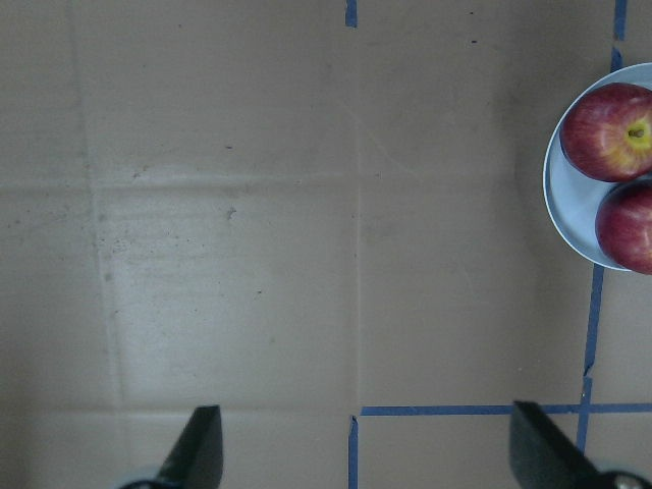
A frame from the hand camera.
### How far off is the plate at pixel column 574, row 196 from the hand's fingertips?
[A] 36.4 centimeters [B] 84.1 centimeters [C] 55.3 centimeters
A

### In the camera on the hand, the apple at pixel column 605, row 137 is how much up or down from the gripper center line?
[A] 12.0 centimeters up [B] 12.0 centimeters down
A

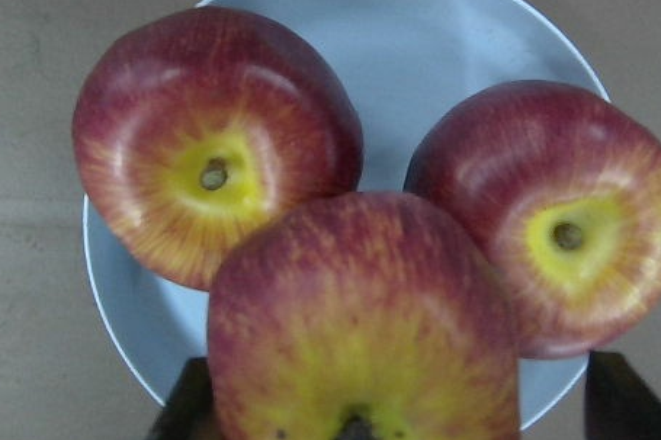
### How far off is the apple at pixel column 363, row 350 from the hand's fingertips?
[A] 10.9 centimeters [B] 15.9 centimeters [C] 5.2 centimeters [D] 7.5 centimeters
C

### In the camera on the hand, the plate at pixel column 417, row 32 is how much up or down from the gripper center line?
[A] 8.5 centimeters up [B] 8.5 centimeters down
A

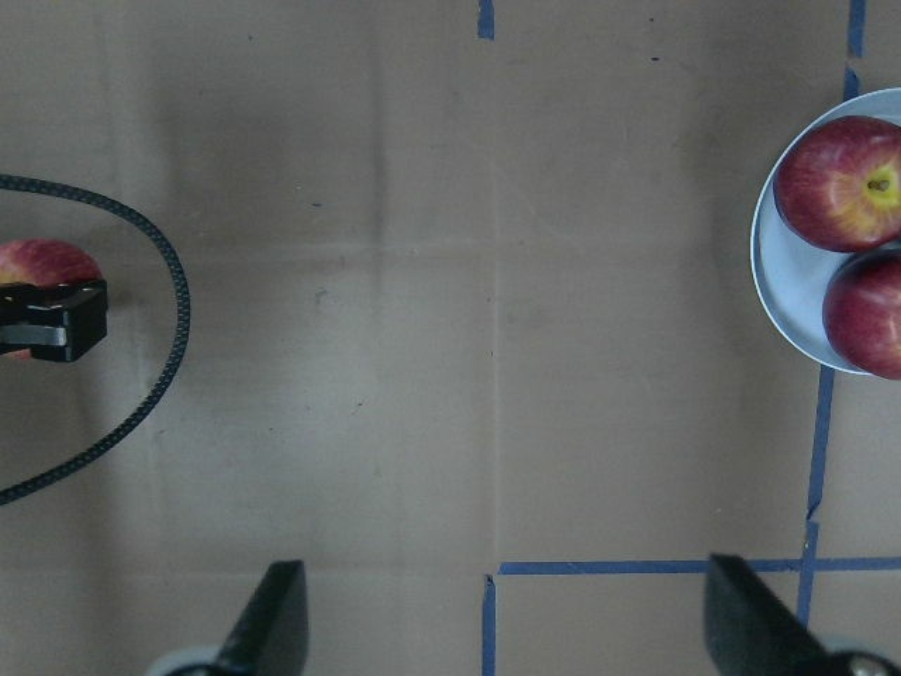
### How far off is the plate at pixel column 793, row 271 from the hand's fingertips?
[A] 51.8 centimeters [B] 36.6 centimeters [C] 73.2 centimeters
B

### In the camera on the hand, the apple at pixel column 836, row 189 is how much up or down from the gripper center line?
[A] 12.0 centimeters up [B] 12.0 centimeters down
A

